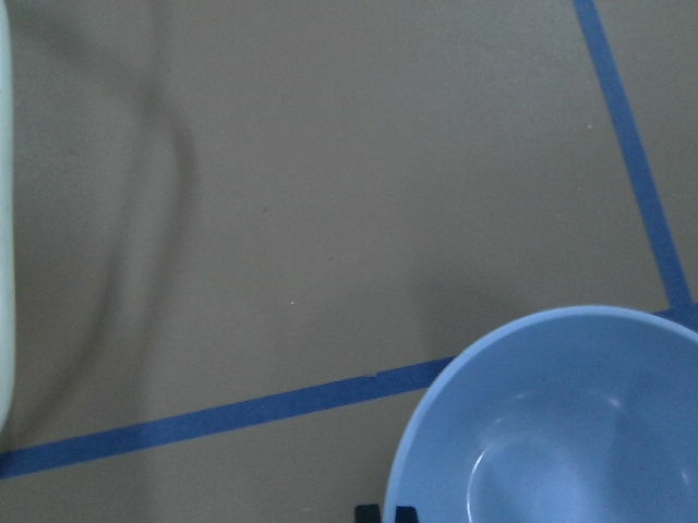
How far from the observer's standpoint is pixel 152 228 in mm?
211

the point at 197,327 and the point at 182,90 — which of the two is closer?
the point at 197,327

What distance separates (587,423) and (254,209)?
156 millimetres

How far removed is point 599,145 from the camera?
22.4cm

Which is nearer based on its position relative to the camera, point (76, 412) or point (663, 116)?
point (76, 412)

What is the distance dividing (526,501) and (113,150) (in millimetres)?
220

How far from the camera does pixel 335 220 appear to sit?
0.213 m

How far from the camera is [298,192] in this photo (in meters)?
0.216

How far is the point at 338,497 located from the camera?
7.56 inches

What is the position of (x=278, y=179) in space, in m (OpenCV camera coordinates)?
(-0.030, -0.036, 0.217)

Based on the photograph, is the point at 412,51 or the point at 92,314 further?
the point at 412,51

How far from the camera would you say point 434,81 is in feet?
0.749

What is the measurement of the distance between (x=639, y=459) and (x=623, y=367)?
0.130 ft

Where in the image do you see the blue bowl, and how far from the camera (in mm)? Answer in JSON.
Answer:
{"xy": [567, 435], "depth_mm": 195}

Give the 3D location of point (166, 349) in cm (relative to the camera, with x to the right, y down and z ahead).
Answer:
(-7.3, 3.4, 20.1)

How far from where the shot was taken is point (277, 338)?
7.99 inches

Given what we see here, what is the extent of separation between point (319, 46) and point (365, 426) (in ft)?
0.548

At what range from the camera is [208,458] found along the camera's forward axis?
19.4cm
